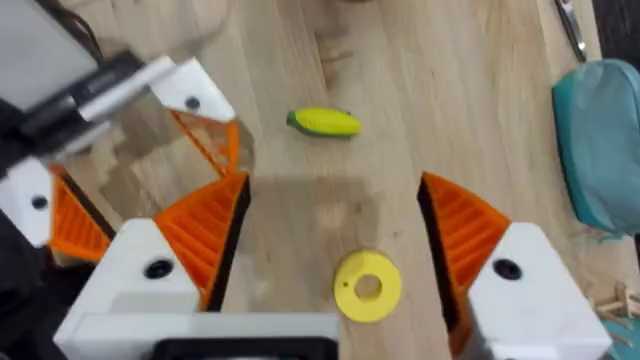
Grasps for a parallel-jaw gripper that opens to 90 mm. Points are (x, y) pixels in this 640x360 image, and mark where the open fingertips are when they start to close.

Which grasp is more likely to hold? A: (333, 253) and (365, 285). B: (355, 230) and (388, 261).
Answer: A

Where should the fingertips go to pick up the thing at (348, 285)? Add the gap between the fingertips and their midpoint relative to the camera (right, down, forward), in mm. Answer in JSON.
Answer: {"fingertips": [[335, 314], [364, 285]], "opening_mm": 53, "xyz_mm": [33, 164, 475]}

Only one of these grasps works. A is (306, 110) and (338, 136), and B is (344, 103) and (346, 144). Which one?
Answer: B

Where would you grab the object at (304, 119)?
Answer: [[321, 102], [323, 144]]

